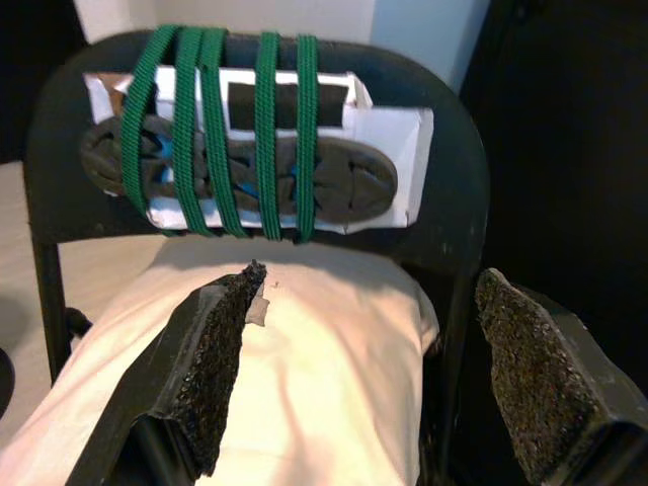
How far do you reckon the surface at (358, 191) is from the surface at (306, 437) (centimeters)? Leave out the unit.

18.2

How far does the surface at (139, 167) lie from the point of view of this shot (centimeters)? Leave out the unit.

32.5

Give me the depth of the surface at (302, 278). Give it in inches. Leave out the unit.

15.4

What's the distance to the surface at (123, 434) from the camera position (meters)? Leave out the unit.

0.062

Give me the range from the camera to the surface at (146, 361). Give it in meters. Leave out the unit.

0.074

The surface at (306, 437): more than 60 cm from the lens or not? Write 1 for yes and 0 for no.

0

